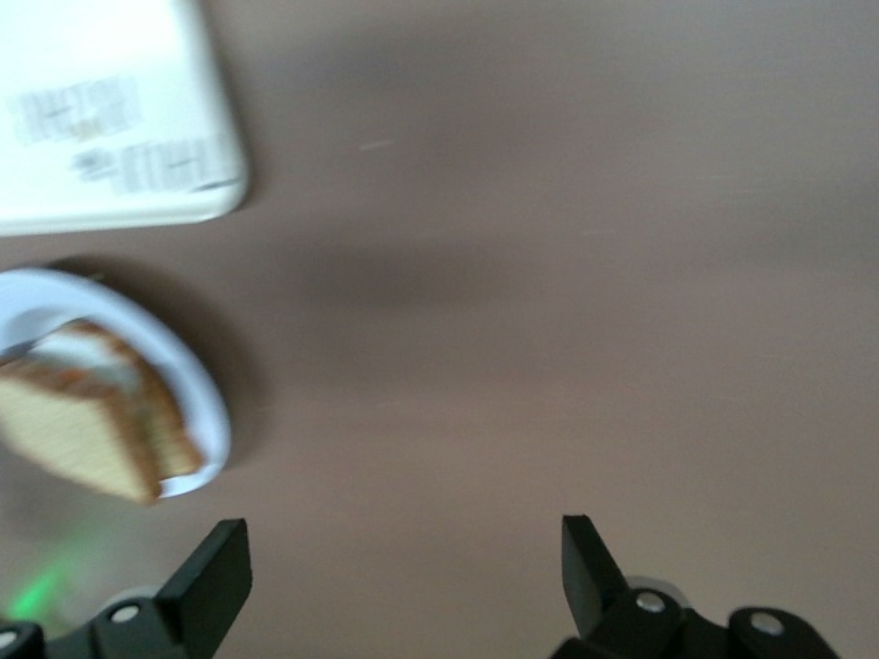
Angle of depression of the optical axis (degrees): 56°
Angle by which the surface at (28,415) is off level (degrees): 0°
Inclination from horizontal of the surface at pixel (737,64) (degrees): 0°
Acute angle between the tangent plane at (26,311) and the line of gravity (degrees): 70°
